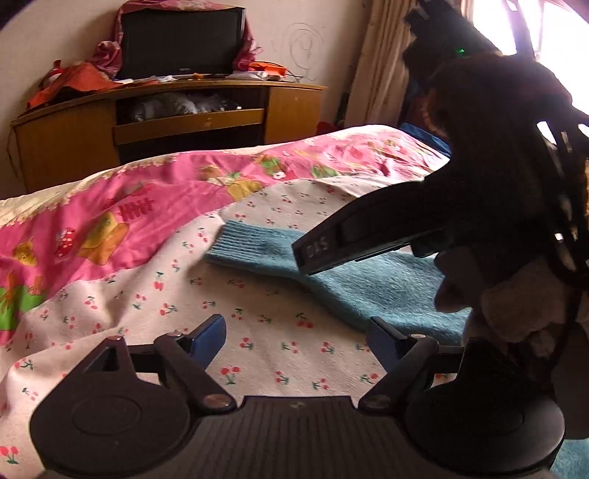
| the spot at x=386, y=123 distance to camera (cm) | 190 |
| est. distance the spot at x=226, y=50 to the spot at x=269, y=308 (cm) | 140 |
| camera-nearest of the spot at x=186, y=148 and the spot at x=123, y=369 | spot at x=123, y=369 |
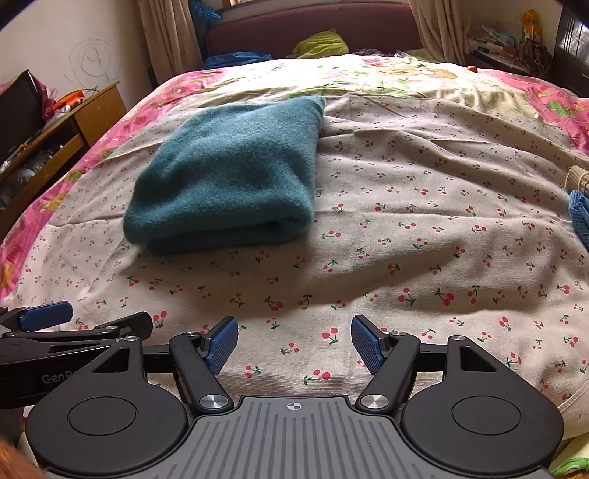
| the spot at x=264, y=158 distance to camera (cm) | 27 |
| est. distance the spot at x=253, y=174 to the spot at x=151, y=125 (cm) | 47 |
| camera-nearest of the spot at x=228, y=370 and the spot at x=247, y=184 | spot at x=228, y=370 |
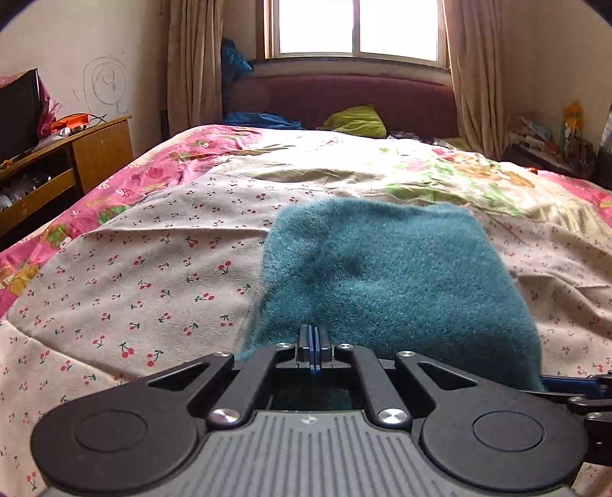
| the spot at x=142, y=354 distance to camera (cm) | 20 |
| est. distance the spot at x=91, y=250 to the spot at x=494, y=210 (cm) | 64 |
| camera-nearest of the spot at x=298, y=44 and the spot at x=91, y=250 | spot at x=91, y=250 |
